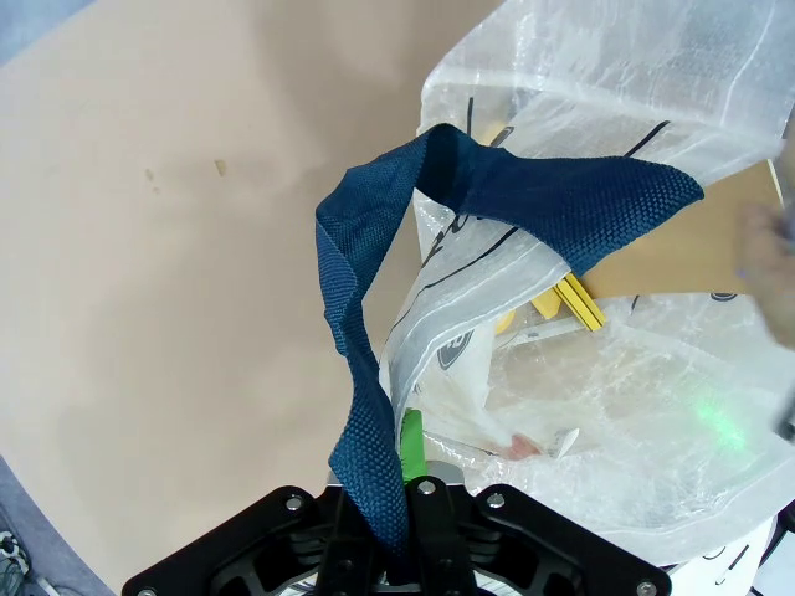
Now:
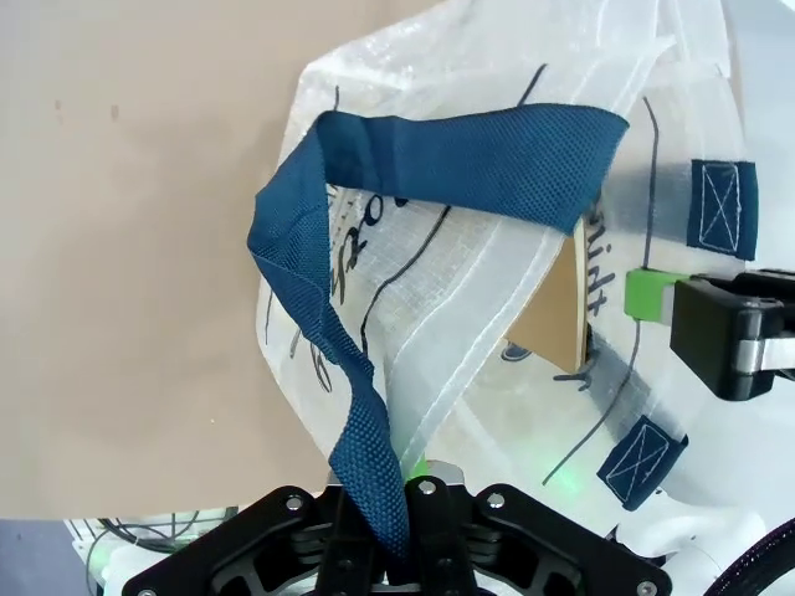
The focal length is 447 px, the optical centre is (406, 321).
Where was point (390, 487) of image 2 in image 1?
on the gripper
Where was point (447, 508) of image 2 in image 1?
on the gripper
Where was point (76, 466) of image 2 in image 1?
hidden
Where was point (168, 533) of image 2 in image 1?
hidden
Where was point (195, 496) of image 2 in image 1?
hidden
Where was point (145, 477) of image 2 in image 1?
hidden
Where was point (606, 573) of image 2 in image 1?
on the gripper
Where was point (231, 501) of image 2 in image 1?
hidden
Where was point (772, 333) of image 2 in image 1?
out of view
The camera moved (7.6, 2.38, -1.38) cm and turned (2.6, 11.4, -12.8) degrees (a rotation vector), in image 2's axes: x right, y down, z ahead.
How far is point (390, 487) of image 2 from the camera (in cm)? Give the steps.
Same point in image 1: it moves with the camera, so can't triangulate
Depth ≈ 9.6 cm
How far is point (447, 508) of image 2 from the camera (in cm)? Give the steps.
Same point in image 1: it moves with the camera, so can't triangulate
Depth ≈ 9.8 cm
